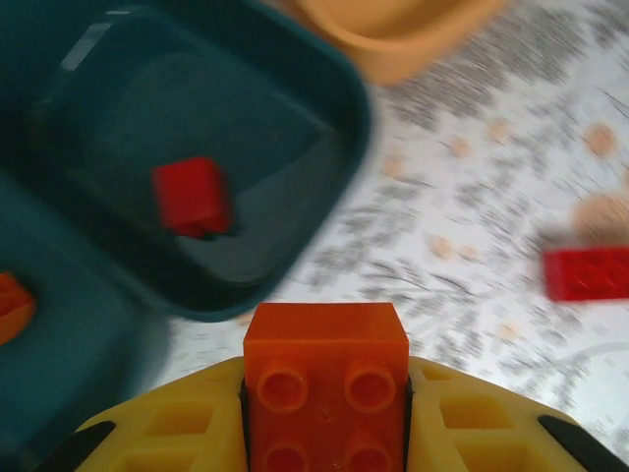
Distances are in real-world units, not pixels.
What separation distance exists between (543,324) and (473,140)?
128mm

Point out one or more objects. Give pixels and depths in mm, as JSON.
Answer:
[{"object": "teal tray", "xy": [346, 109], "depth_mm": 227}, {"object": "orange brick", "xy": [326, 378], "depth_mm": 72}]

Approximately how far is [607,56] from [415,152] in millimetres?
147

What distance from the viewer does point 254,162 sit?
0.864 ft

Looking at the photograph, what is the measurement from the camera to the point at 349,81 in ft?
0.66

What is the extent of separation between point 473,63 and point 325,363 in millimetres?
264

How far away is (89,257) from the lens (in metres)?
0.20

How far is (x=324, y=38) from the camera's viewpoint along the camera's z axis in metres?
0.21

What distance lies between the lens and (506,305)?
244 millimetres

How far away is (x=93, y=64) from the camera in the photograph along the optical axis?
0.916ft

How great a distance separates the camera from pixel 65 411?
0.25m

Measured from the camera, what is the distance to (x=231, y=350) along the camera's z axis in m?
0.25

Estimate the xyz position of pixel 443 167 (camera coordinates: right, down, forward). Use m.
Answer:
(0.085, -0.046, 0.257)

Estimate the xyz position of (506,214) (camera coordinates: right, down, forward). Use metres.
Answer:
(0.124, -0.014, 0.251)

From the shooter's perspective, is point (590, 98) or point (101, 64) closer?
point (590, 98)

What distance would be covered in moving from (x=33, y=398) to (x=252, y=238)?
7.12 inches

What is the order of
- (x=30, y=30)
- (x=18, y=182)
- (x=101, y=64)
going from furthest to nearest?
(x=101, y=64)
(x=30, y=30)
(x=18, y=182)

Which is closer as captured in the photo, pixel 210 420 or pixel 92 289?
pixel 210 420
